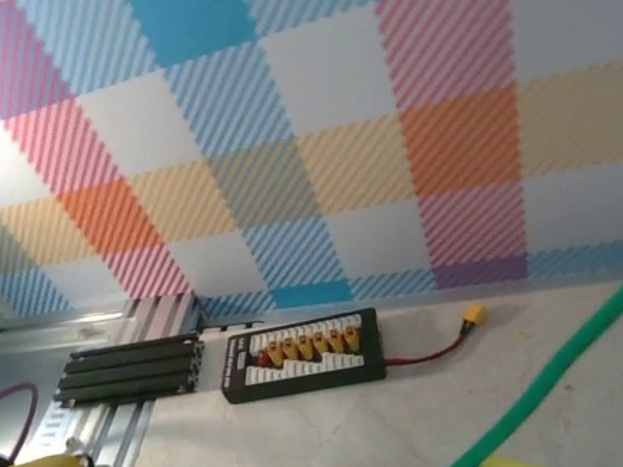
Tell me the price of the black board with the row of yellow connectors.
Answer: Can't tell from the photo
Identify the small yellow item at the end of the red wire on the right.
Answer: It is a yellow plug-style power connector.
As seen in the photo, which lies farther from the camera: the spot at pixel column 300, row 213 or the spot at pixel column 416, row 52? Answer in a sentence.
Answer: It's the spot at pixel column 300, row 213.
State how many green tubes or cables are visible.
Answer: One
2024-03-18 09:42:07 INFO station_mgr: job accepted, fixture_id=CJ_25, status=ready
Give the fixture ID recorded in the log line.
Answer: CJ_25
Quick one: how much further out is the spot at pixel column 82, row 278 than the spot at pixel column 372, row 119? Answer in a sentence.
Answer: It's 0.163 m deeper.
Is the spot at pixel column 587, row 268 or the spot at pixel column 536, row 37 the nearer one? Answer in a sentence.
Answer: The spot at pixel column 536, row 37 is in front.
